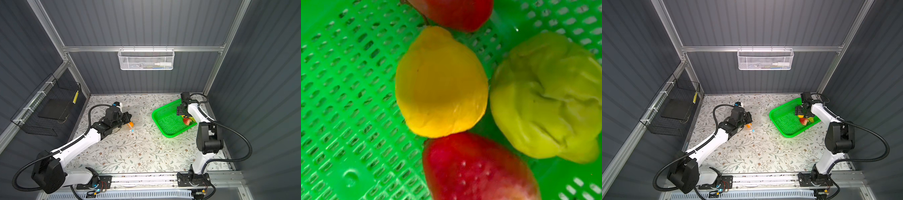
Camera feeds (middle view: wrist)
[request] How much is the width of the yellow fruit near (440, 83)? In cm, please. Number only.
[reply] 5.5
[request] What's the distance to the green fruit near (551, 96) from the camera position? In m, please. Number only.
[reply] 0.136
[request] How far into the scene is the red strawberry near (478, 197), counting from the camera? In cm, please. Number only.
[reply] 14.8
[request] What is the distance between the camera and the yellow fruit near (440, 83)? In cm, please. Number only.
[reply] 13.7
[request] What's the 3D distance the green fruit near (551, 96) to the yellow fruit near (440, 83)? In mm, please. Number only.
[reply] 57
